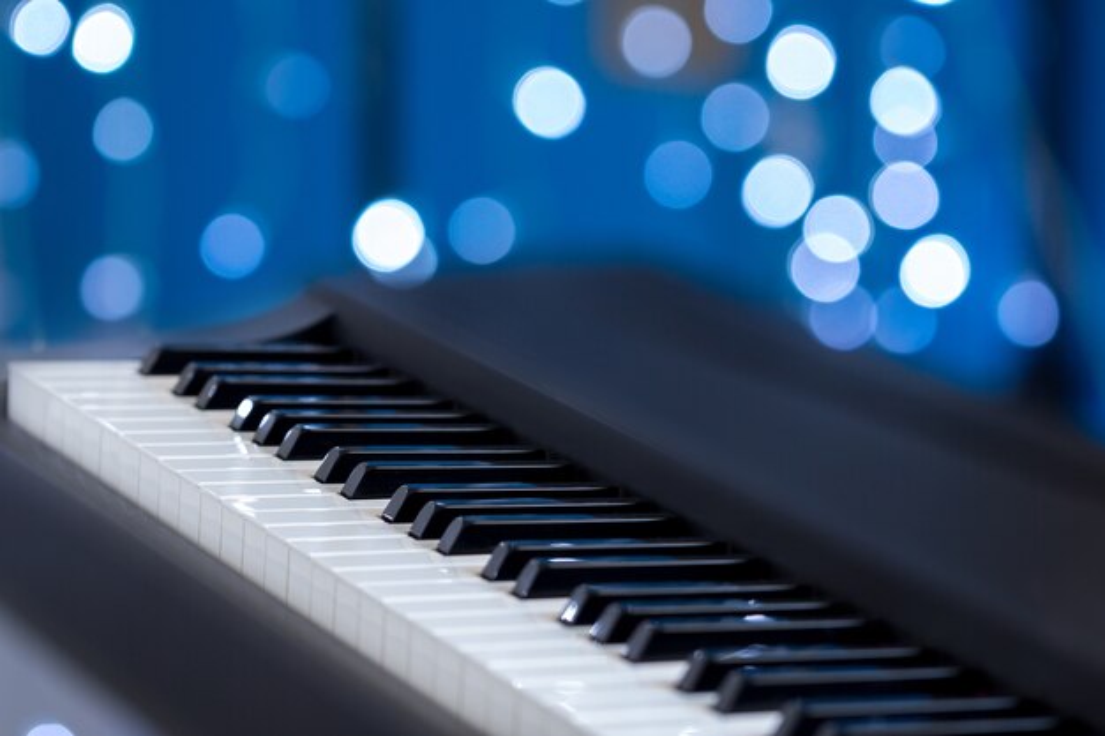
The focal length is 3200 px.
Edge to edge, how wide is the black piano key at column 837, row 683? Use cm. Round it. Answer: 1
